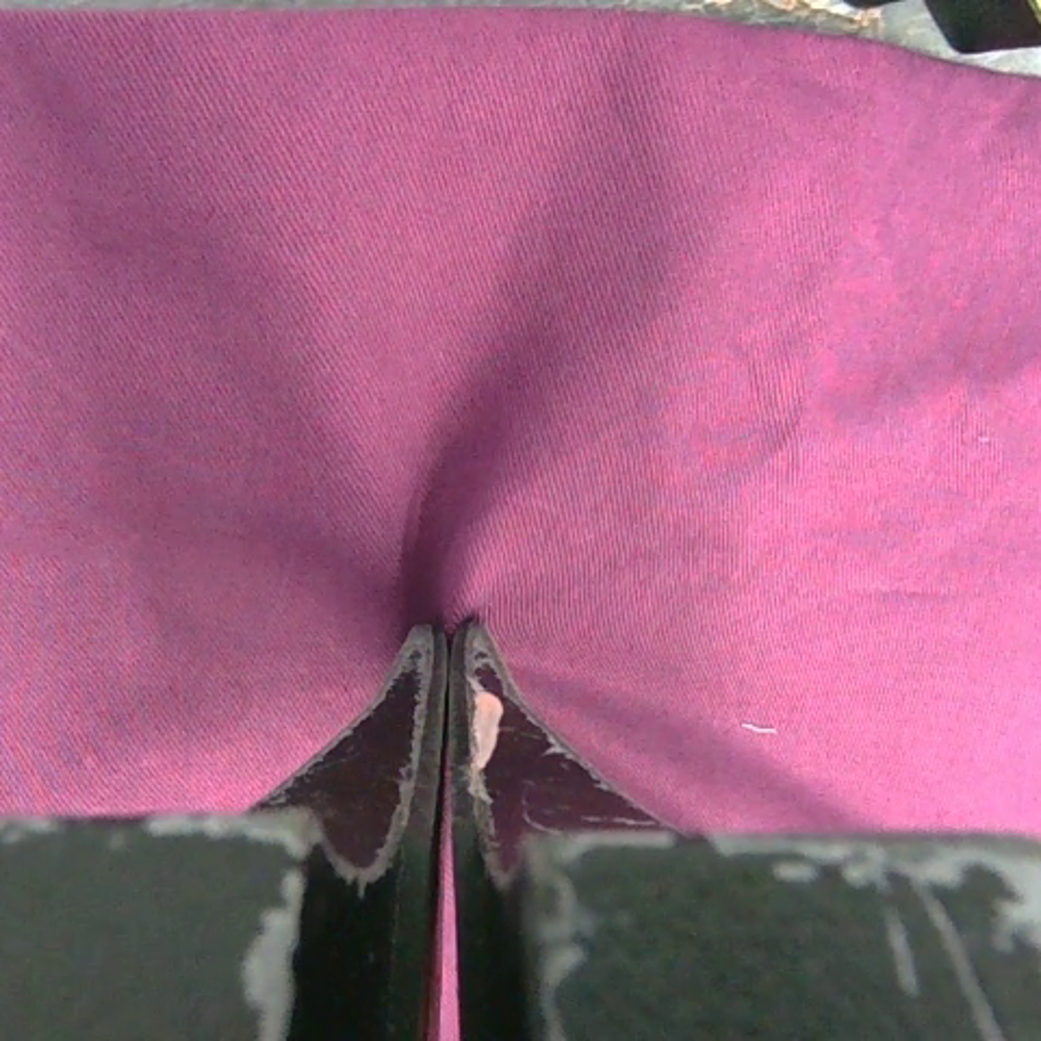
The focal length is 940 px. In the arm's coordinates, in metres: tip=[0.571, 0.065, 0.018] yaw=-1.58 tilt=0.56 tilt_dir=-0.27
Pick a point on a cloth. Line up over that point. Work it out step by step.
Cloth: at (129, 352)
Going straight down, the gripper lands at: (445, 636)
Gap right in the image ≈ -0.043 m
Gap up in the image ≈ 0.047 m
Image right, in the arm's axes = (cos(yaw), sin(yaw)) = (cos(-1.58), sin(-1.58)) = (-0.009, -1.000)
Image up, in the arm's axes = (-sin(yaw), cos(yaw)) = (1.000, -0.009)
Move = gap right × image right + gap up × image up = -0.043 × (-0.009, -1.000) + 0.047 × (1.000, -0.009) = (0.047, 0.043) m
Target = tip + move = (0.571, 0.065) + (0.047, 0.043) = (0.618, 0.108) m
Distance to move = √(0.047² + 0.043²) = 0.064 m
Lined up already (within 0.02 m)? 0.064 ≥ 0.02, so no
